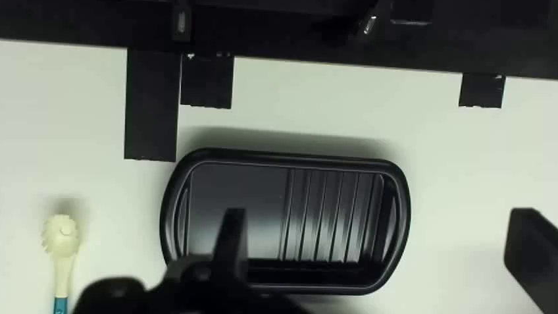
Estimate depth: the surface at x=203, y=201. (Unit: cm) 49 centimetres
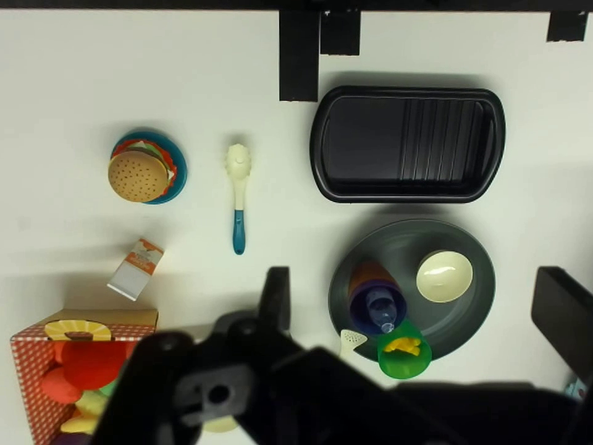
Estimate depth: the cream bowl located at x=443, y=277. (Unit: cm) 65 centimetres
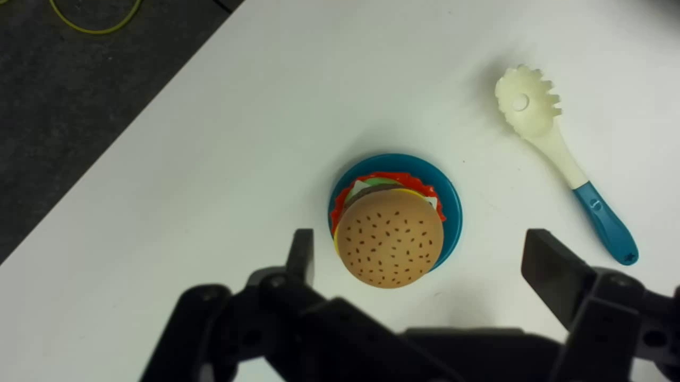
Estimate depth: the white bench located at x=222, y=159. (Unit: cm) 31 centimetres
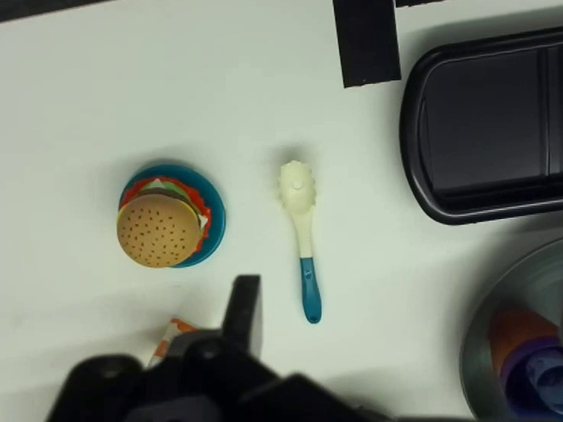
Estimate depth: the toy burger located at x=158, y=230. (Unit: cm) 46 centimetres
